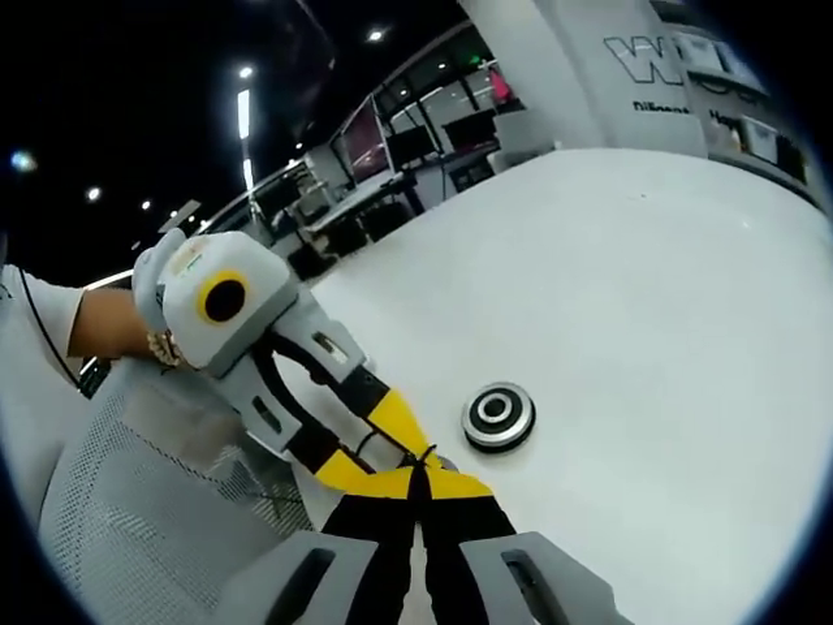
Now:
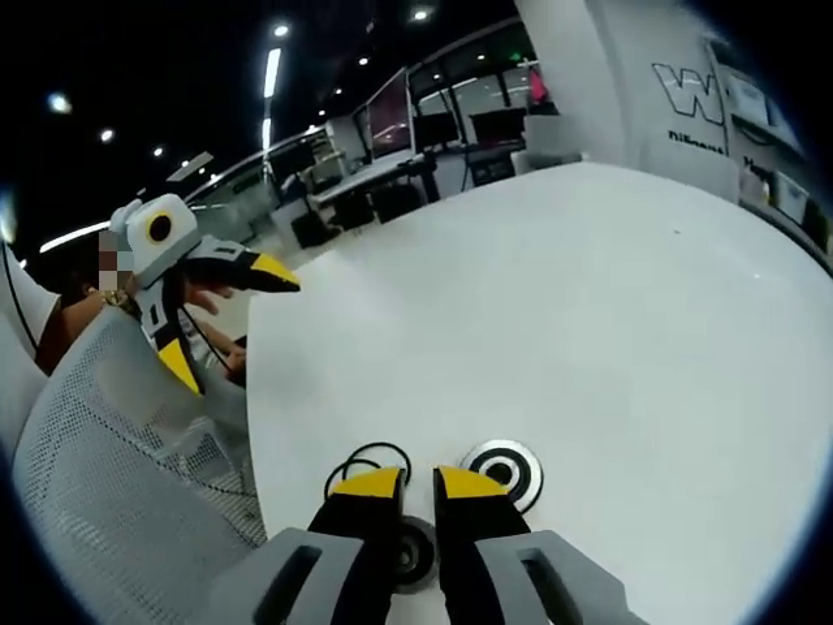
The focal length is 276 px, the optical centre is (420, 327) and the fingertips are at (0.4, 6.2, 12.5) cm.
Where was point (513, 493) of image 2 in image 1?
[506, 423]
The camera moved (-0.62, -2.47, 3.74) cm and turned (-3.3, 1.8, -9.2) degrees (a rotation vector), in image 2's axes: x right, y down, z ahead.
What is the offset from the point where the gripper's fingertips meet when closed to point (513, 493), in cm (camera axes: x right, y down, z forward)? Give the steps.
Same point in image 1: (506, 423)
Lens distortion: too large to triangulate
Depth ≈ 10.2 cm
Right of the camera ≈ 4.1 cm
Down from the camera ≈ 7.4 cm
Offset = (right, down, depth) - fingertips = (4.1, 7.4, 10.2) - (0.4, 6.2, 12.5) = (3.7, 1.2, -2.3) cm
If I closed now, would that point be between the fingertips? maybe
